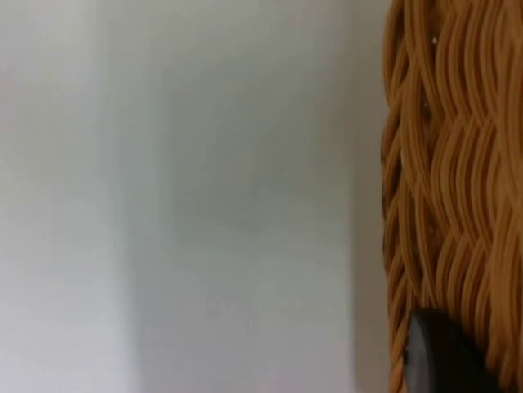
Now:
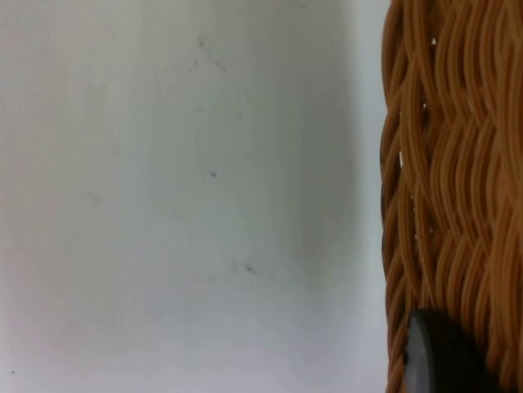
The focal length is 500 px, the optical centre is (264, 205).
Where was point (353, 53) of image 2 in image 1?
out of view
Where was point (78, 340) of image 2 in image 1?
out of view
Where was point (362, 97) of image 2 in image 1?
out of view
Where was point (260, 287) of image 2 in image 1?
hidden
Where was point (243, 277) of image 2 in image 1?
hidden
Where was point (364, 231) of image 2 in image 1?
out of view
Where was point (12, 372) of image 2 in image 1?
out of view
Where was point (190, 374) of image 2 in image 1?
out of view
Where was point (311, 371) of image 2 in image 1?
out of view
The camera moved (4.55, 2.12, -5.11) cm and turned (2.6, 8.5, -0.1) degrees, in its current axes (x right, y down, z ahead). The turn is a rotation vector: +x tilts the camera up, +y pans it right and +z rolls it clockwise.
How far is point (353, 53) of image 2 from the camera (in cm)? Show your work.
Match in image 1: out of view, so can't triangulate
Estimated depth ≈ 33.3 cm
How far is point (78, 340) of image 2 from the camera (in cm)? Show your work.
Match in image 1: out of view, so can't triangulate
Estimated depth ≈ 24.7 cm
